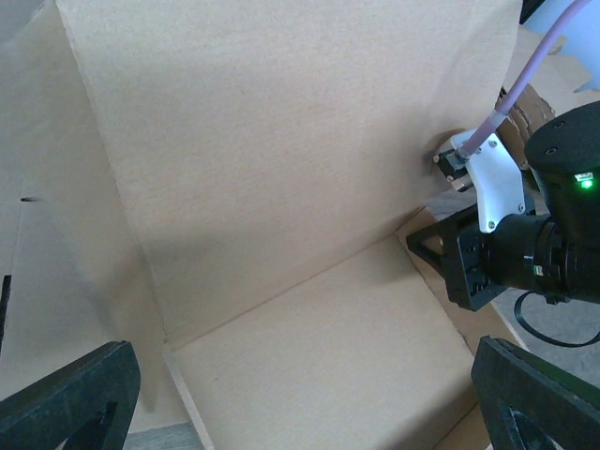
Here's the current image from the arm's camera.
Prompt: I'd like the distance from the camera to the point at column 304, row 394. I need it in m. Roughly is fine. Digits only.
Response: 0.30

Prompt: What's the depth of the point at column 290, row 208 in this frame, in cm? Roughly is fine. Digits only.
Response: 23

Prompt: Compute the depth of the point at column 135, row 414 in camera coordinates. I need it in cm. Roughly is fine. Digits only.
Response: 25

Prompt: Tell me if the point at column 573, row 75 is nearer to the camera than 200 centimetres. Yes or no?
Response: Yes

